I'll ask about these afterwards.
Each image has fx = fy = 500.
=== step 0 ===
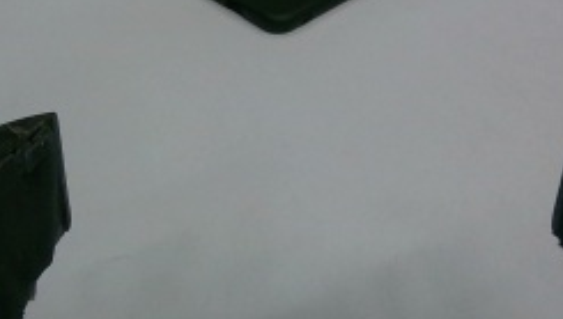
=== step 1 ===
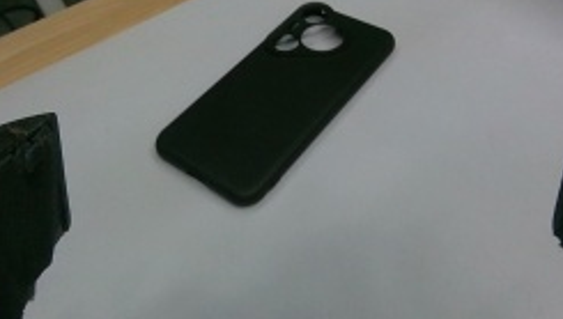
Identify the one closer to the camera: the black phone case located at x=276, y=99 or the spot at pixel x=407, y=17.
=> The black phone case located at x=276, y=99
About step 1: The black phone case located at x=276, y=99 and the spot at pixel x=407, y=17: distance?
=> 5.1 inches
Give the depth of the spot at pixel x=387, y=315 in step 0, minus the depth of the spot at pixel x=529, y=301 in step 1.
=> -2.3 inches
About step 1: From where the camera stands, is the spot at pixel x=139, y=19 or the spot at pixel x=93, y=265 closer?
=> The spot at pixel x=93, y=265
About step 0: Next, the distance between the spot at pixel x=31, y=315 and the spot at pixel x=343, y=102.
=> 6.2 inches
